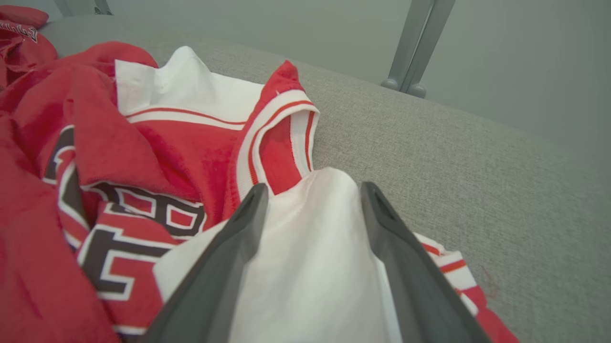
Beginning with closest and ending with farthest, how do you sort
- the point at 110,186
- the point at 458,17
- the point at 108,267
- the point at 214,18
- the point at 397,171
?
the point at 108,267 < the point at 110,186 < the point at 397,171 < the point at 458,17 < the point at 214,18

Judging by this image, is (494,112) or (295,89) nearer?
(295,89)

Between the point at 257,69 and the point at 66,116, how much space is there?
17.2 centimetres

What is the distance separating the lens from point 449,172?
18.1 cm

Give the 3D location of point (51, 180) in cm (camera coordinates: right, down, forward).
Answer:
(-12.9, 0.6, 11.3)

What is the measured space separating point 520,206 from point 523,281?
0.059 m

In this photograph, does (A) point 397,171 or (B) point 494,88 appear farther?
(B) point 494,88

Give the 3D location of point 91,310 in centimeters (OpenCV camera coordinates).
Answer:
(-7.5, 4.9, 7.8)

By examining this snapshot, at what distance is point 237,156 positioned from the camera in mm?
138

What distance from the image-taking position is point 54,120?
0.159 metres

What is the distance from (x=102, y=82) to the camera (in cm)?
12.7

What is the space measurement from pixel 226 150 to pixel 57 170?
8.5cm

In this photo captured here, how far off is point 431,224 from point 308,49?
0.534 metres

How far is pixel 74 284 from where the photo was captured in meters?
0.080

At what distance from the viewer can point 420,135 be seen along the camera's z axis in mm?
208

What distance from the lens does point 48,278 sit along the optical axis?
3.10 inches

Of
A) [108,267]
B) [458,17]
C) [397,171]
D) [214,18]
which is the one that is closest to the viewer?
[108,267]

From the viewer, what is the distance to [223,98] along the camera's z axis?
210 millimetres

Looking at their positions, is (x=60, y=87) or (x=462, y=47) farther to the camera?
(x=462, y=47)

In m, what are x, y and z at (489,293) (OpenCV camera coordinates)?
(0.101, 0.068, 0.124)

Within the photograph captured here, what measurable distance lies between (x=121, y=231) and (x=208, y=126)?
8.9 cm

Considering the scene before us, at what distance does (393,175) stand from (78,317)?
0.179 meters

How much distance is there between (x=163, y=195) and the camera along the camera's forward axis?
137 millimetres
